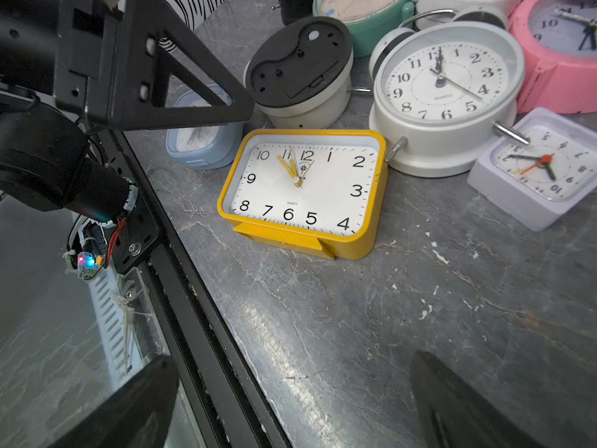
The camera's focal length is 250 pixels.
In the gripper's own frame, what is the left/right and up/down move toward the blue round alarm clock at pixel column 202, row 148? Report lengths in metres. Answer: Left by 0.106m, then up by 0.031m
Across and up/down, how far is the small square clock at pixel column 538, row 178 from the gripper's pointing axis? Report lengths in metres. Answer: Right by 0.165m, then up by 0.038m
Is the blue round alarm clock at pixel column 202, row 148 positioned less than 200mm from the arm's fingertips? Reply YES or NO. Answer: NO
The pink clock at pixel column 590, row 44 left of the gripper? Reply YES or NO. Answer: NO
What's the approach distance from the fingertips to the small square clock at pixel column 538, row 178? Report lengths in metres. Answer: 0.103m
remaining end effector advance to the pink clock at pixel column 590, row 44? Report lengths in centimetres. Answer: 16.4cm
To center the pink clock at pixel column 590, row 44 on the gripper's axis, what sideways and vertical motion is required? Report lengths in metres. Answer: Right by 0.222m, then up by 0.116m
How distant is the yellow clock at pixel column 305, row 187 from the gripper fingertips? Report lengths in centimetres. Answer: 15.7cm
